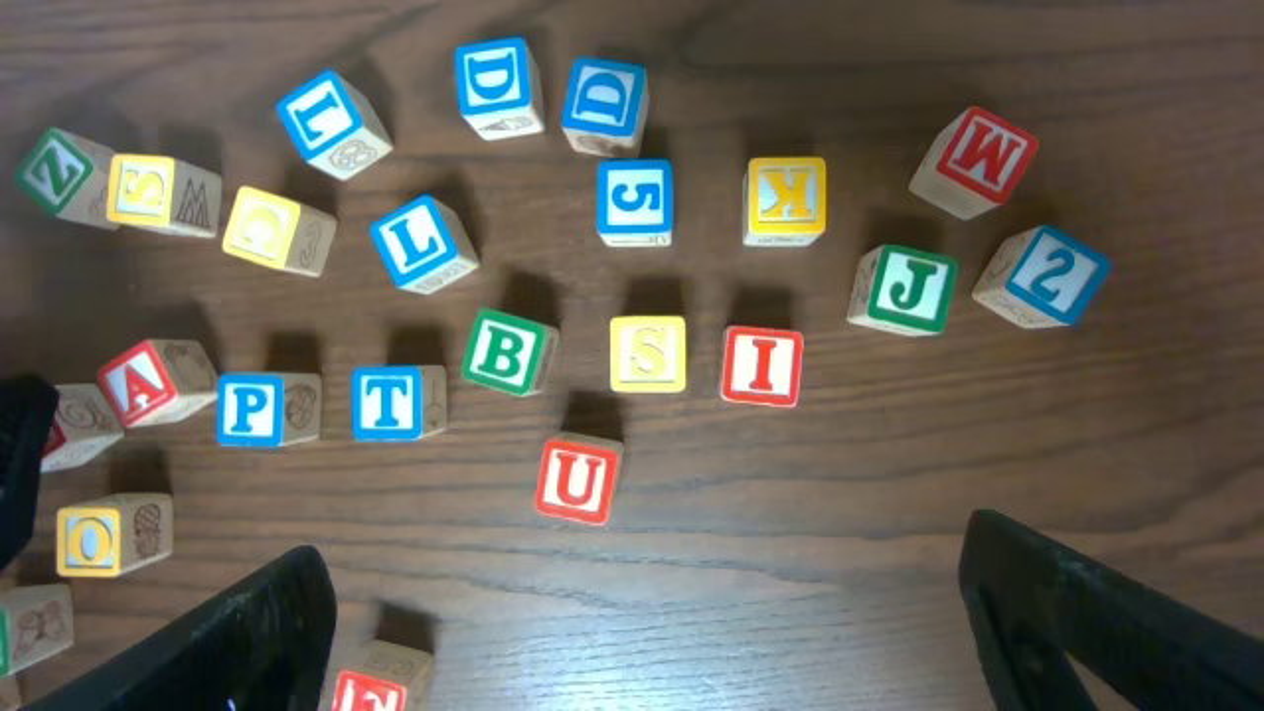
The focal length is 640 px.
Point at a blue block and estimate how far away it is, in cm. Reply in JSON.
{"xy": [251, 392], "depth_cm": 27.2}
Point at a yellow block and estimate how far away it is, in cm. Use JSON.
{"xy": [646, 336], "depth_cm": 25.7}
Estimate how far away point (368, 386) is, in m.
0.267
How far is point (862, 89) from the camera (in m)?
0.281
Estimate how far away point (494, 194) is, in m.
0.295
